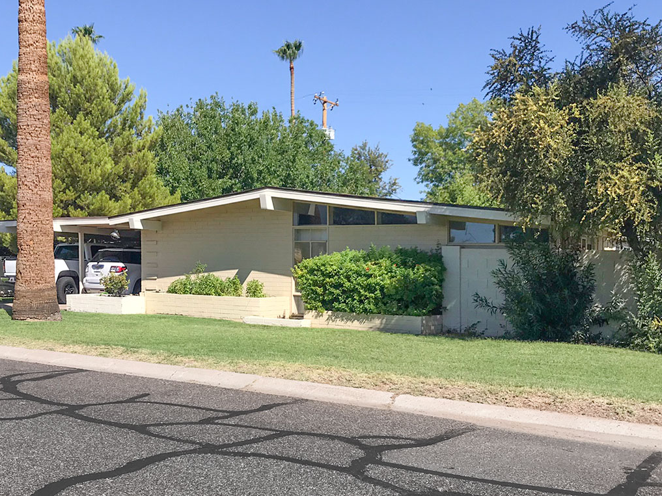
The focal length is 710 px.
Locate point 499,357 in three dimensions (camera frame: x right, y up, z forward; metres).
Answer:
(2.65, -1.73, 11.08)

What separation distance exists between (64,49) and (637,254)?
22.8 meters

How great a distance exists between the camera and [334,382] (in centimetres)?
915

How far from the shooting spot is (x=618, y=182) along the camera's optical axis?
37.3ft

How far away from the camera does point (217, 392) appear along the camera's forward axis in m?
8.92

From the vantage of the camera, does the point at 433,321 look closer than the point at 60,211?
Yes

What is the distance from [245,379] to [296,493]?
459 cm

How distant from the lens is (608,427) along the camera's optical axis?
7012 mm

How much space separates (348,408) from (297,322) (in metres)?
8.52

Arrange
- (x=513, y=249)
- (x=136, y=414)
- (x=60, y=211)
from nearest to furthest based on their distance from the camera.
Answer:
(x=136, y=414) → (x=513, y=249) → (x=60, y=211)

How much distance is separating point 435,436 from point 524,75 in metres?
8.72

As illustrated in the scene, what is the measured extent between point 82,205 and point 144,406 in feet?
67.4

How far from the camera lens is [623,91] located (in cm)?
1186

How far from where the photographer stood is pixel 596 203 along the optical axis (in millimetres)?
11808

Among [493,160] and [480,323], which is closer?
[493,160]

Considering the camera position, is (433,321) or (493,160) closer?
(493,160)

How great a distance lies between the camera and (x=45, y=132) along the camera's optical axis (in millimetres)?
16223

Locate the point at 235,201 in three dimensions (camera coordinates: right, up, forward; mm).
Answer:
(-2414, 1167, 17976)

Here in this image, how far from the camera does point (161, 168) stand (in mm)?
34667

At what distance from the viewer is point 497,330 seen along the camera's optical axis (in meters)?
15.1

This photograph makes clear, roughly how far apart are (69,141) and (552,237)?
18.9 meters

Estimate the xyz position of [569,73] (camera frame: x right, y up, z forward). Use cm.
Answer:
(441, 323, 1301)

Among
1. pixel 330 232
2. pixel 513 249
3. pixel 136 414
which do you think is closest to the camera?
pixel 136 414
